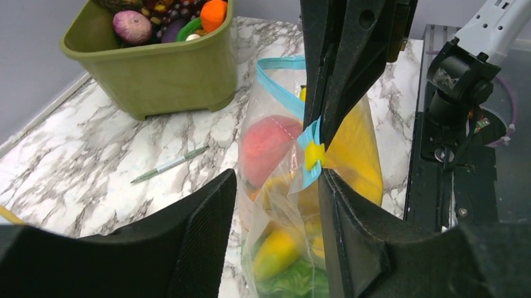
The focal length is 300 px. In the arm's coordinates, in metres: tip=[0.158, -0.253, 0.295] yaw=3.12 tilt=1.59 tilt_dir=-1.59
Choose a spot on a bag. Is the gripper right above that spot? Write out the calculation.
Bag: pixel (283, 250)
Going straight down, the gripper lands at: (287, 236)
Gap right in the picture ≈ -0.004 m
Gap up in the picture ≈ -0.007 m
Picture right, in the arm's axes = (cos(yaw), sin(yaw)) = (cos(3.12), sin(3.12)) = (-1.000, 0.022)
Picture up, in the arm's axes = (-sin(yaw), cos(yaw)) = (-0.022, -1.000)
Move = gap right * picture right + gap up * picture up = -0.004 * (-1.000, 0.022) + (-0.007) * (-0.022, -1.000) = (0.004, 0.007) m
New position = tip + move = (0.158, -0.253) + (0.004, 0.007) = (0.162, -0.246) m
Distance to move = sqrt(0.004^2 + 0.007^2) = 0.008 m
Lined up (within 0.02 m)? 0.008 < 0.02, so yes
